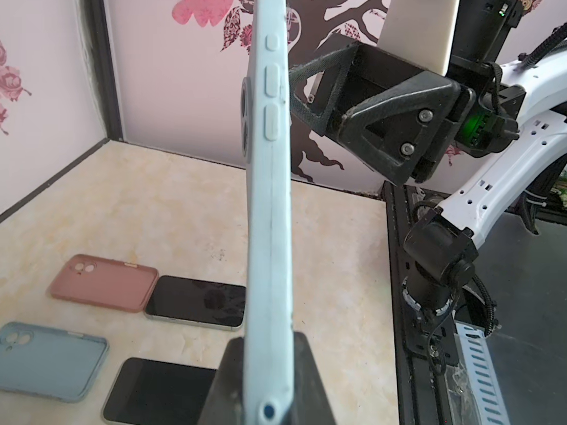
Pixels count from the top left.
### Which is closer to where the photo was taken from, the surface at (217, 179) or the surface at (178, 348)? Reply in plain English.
The surface at (178, 348) is in front.

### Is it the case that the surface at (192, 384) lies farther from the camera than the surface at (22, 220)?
no

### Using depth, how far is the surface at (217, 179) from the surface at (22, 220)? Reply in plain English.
38 cm

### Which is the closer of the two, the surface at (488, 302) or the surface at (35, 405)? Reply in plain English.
It looks like the surface at (35, 405) is nearer.

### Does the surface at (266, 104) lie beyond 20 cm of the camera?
no

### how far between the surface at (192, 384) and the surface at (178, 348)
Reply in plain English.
About 5 cm.

